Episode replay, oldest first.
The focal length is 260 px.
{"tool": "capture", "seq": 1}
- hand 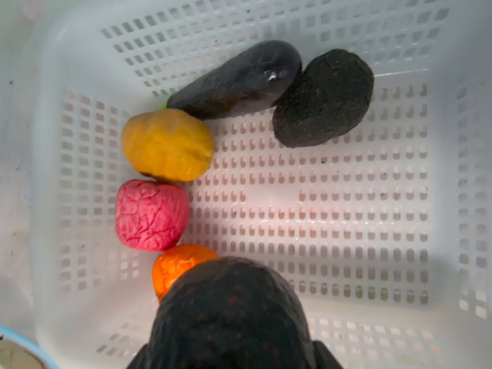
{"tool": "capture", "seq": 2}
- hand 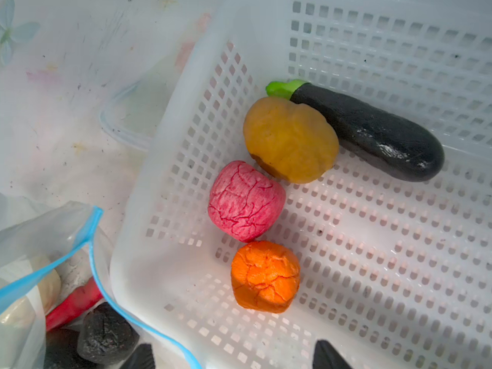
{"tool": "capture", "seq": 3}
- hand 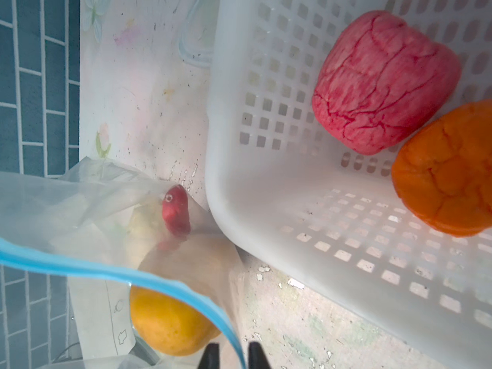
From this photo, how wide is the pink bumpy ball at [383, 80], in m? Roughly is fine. 0.06
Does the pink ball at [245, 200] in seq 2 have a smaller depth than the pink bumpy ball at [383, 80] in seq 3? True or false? false
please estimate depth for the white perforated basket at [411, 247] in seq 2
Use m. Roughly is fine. 0.24
